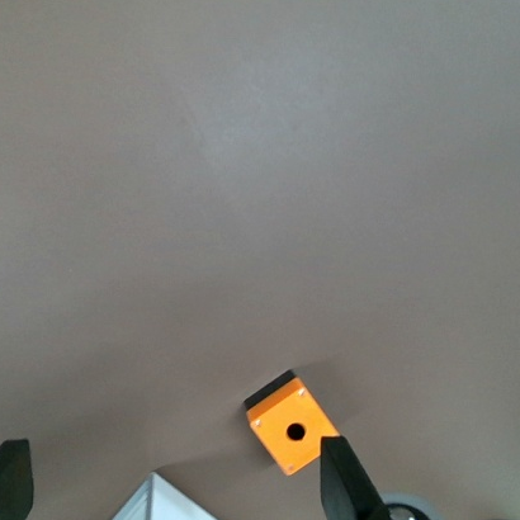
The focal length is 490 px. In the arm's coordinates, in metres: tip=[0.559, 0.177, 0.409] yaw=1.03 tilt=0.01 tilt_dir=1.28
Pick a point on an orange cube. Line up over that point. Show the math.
Orange cube: pixel (288, 428)
Going straight down, the gripper lands at: (191, 279)
Offset right in the picture ≈ 0.106 m
Offset up in the picture ≈ -0.161 m
Picture right, in the arm's axes = (cos(yaw), sin(yaw)) = (cos(1.03), sin(1.03)) = (0.515, 0.857)
Picture up, in the arm's axes = (-sin(yaw), cos(yaw)) = (-0.857, 0.515)
Move = offset right * picture right + offset up * picture up = 0.106 * (0.515, 0.857) + (-0.161) * (-0.857, 0.515) = (0.193, 0.008) m
Goal = tip + move = (0.559, 0.177) + (0.193, 0.008) = (0.752, 0.185) m
Distance to move = sqrt(0.193^2 + 0.008^2) = 0.193 m
Already lined up (within 0.02 m)? 0.193 >= 0.02, so no
